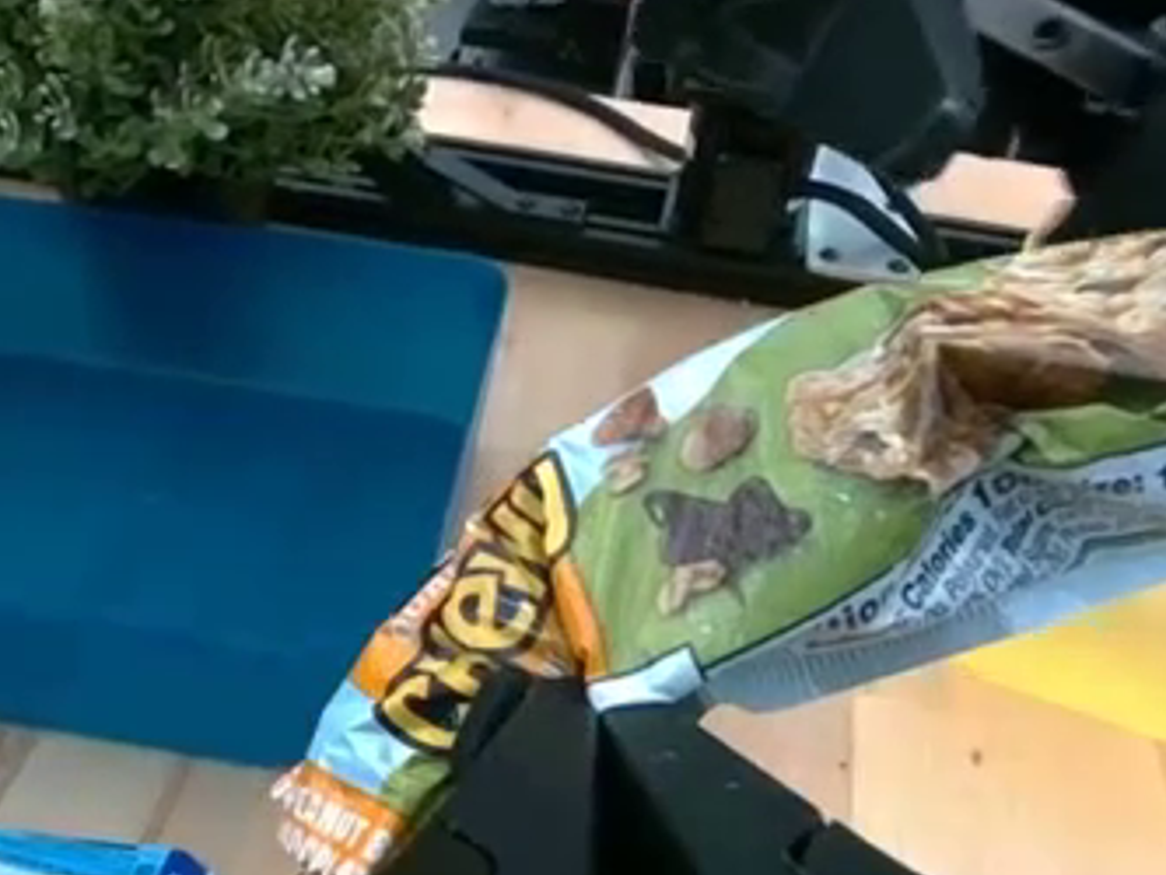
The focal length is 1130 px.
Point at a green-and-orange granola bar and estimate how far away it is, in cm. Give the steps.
Location: (999, 449)
Endpoints: (843, 299), (969, 648)
Span in the image = √((969 − 843)² + (648 − 299)²) = 371 px
Real span ≈ 3.6 cm
Distance = focal length × real span ÷ span in the image = 1130 × 3.6 ÷ 371 = 11.0 cm
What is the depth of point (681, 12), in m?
0.191
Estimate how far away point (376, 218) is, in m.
0.509
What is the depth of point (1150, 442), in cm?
9.7
